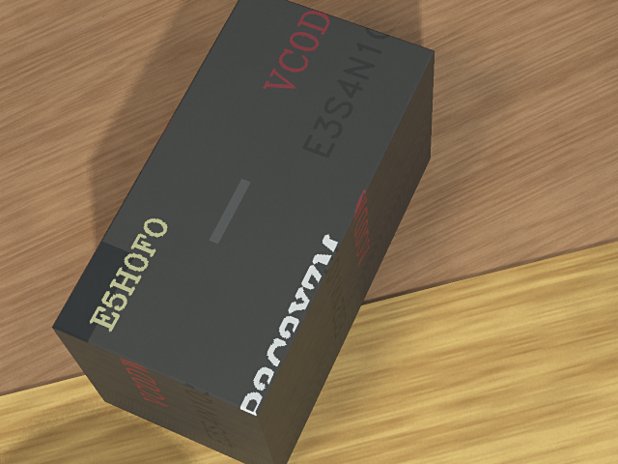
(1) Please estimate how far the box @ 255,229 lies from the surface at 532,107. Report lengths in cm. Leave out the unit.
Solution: 15.1
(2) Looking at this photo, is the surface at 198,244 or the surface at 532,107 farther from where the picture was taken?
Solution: surface at 532,107
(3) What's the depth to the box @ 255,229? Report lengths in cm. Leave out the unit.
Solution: 38.5
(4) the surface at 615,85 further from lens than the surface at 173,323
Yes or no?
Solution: Yes
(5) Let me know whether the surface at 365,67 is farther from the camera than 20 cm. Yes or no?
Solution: Yes
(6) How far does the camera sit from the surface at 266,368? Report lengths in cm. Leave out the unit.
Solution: 36.6
